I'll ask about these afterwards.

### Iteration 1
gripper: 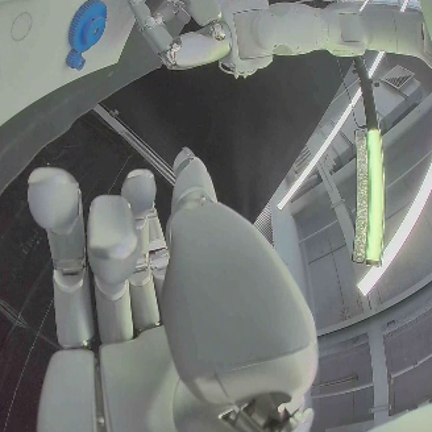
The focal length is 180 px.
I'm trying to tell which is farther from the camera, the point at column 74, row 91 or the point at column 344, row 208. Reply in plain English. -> The more distant is the point at column 344, row 208.
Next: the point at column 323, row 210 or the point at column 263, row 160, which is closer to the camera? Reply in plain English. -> The point at column 263, row 160 is closest.
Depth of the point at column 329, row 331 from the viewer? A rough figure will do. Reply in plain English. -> 184 cm, roughly.
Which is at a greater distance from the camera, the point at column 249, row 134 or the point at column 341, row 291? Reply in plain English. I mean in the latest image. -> My answer is the point at column 341, row 291.

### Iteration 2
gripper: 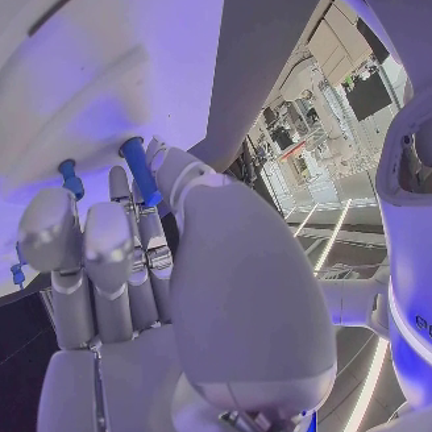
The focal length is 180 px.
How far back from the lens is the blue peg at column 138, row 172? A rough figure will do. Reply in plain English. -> Roughly 12 cm.
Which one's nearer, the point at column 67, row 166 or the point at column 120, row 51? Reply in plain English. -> The closer one is the point at column 120, row 51.
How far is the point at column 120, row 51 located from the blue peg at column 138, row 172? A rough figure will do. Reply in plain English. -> Best guess: 7 cm.
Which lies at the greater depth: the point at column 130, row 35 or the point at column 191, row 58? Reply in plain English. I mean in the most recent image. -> My answer is the point at column 191, row 58.
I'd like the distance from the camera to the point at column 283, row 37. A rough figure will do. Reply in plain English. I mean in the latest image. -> It's 14 cm away.
